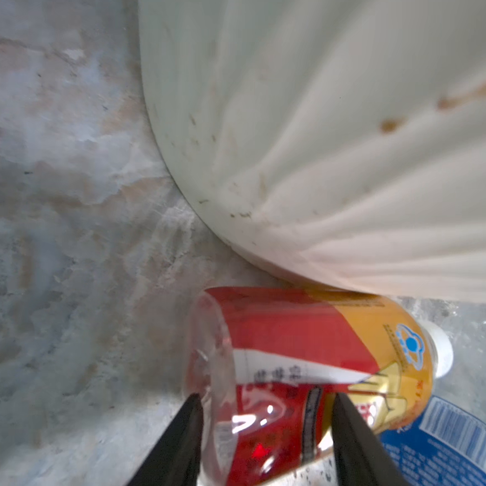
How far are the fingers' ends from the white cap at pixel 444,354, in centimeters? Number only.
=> 9.9
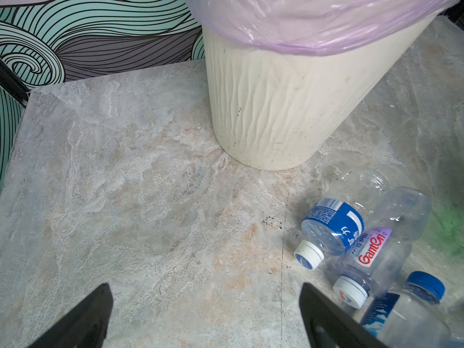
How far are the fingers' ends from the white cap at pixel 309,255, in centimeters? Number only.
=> 21.0
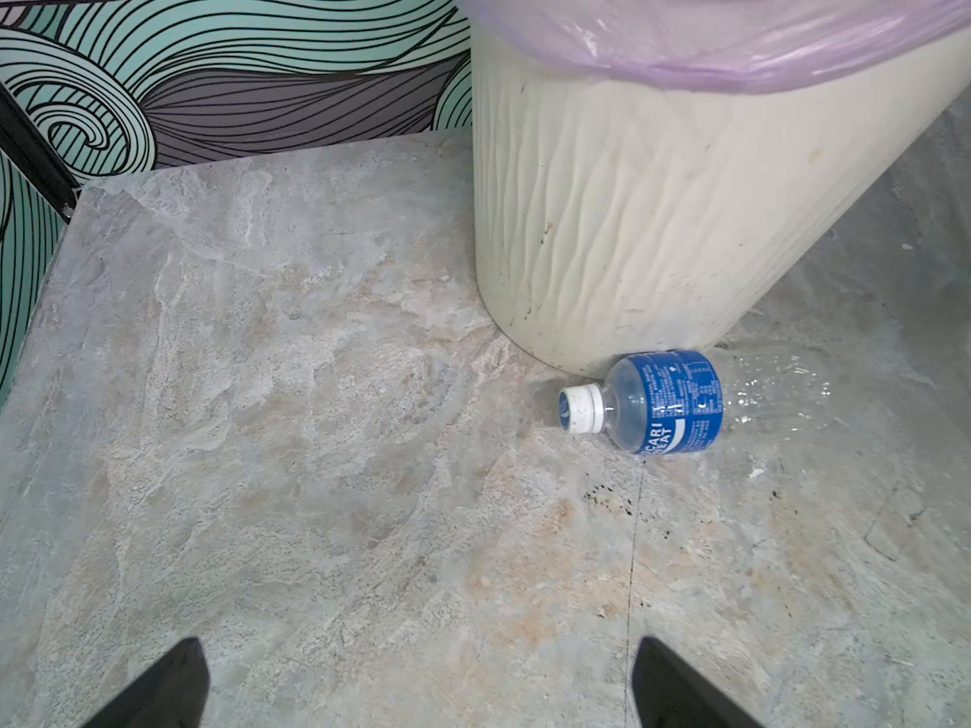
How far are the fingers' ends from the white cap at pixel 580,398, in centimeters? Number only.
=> 23.0
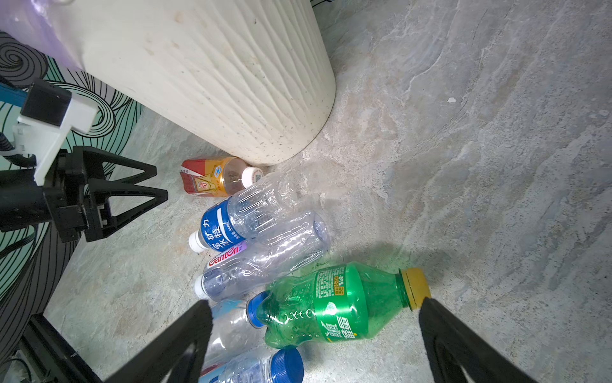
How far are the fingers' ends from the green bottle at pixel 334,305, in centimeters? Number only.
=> 9.7
